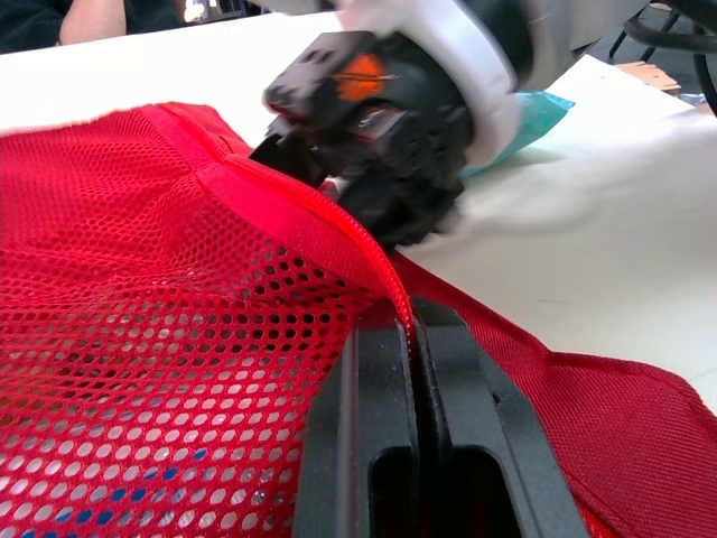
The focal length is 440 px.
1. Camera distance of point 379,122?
As far as I can tell, point 379,122 is 110 millimeters from the camera.
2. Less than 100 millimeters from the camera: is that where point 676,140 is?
No.
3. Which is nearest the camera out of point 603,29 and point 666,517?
Of point 603,29 and point 666,517, the lower depth value goes to point 666,517.
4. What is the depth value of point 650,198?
The scene depth at point 650,198 is 183 millimeters.
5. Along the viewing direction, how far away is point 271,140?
The depth of point 271,140 is 129 millimeters.
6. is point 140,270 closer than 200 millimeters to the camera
Yes.
